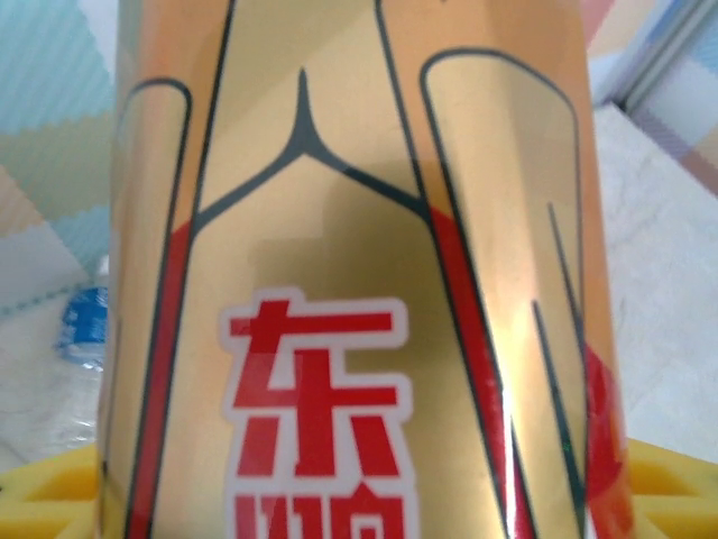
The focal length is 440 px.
<question>Depth reading at the spot at <675, 28>?
A. 34.7 centimetres
B. 57.9 centimetres
C. 12.5 centimetres
D. 20.8 centimetres</question>
<answer>B. 57.9 centimetres</answer>
<question>Need depth of the spot at <668, 111> from the camera.
A. 285.2 centimetres
B. 596.9 centimetres
C. 136.2 centimetres
D. 65.1 centimetres</question>
<answer>D. 65.1 centimetres</answer>
<question>How far does the camera sit from the spot at <108, 93>?
A. 29.7 centimetres
B. 56.7 centimetres
C. 108.1 centimetres</question>
<answer>A. 29.7 centimetres</answer>
<question>Does the spot at <113, 25> lie beyond 20 centimetres of the camera?
A. No
B. Yes</question>
<answer>B. Yes</answer>
<question>Find the distance between the spot at <38, 85> and the camera.
A. 16.7 centimetres
B. 27.2 centimetres</question>
<answer>B. 27.2 centimetres</answer>
<question>How far apart, point to point, are the spot at <113, 25> and the spot at <38, 85>?
A. 6.1 centimetres
B. 3.2 centimetres</question>
<answer>A. 6.1 centimetres</answer>
<question>What's the range from the camera to the spot at <532, 175>?
A. 12.9 centimetres
B. 8.5 centimetres
C. 5.6 centimetres
D. 19.5 centimetres</question>
<answer>C. 5.6 centimetres</answer>
<question>What distance is the spot at <342, 93> from the camera at?
A. 11.9 centimetres
B. 2.8 centimetres
C. 5.7 centimetres
D. 1.3 centimetres</question>
<answer>C. 5.7 centimetres</answer>
